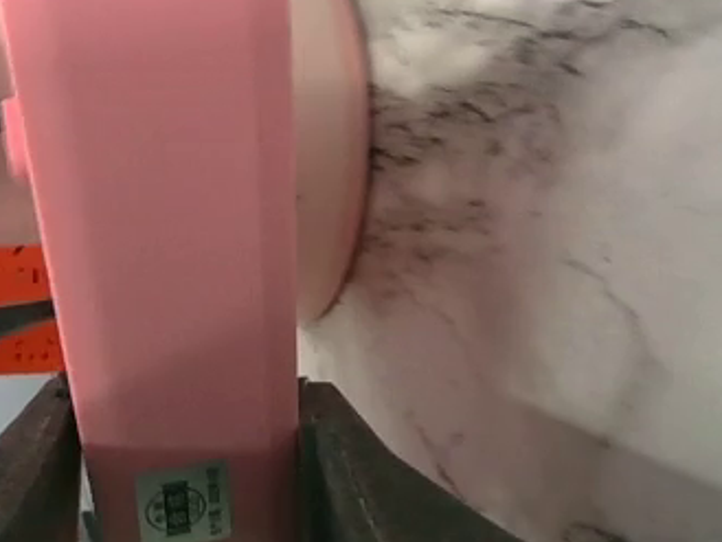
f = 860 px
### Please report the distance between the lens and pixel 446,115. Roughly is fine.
Around 17 cm.

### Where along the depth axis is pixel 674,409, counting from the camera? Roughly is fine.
Around 12 cm.

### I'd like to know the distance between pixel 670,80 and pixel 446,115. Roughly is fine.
Around 5 cm.

